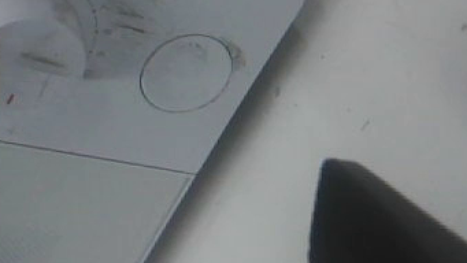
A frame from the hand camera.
Sideways adjustment for the round button @ <185, 74>? Use a full sentence.
Answer: To line the gripper up with the round button @ <185, 74>, it needs to move 2.2 cm to the right.
tcp to the round button @ <185, 74> along the approach axis, how far
Use a full sentence.
Answer: Counting only the direction the gripper points, the round button @ <185, 74> is ahead of the jaw tips by 12.8 cm.
